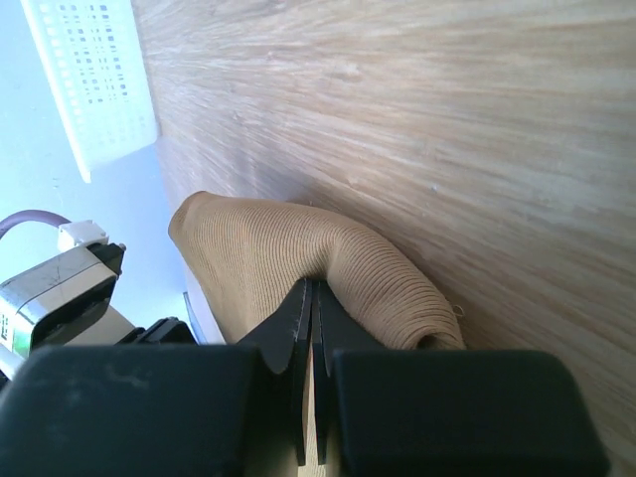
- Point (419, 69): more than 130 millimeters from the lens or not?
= No.
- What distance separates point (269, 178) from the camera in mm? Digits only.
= 203
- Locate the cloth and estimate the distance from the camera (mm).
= (258, 248), 147 millimeters
